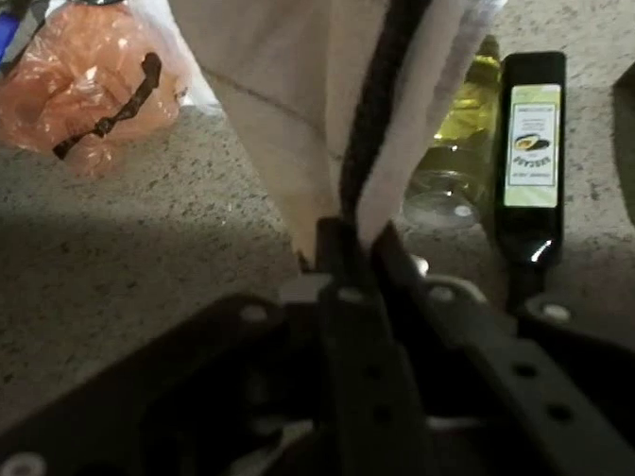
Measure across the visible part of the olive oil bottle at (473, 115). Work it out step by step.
Physical size: about 18.6 cm
Endpoints: (436, 228), (497, 45)
Size in the image = sqrt((497 - 436)^2 + (228 - 45)^2) = 193 px
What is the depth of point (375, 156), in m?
0.150
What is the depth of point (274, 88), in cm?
16.9
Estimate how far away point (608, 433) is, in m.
0.085
